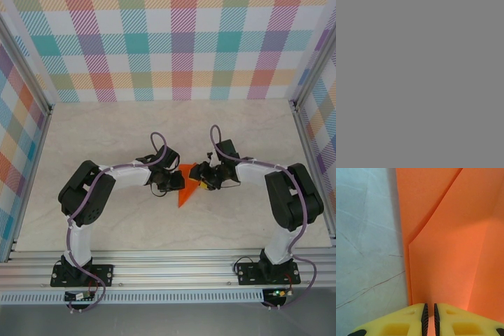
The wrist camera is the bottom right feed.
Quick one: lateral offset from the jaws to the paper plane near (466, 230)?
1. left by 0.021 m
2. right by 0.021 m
2
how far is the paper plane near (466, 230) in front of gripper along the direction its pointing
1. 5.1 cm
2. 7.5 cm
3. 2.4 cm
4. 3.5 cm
3
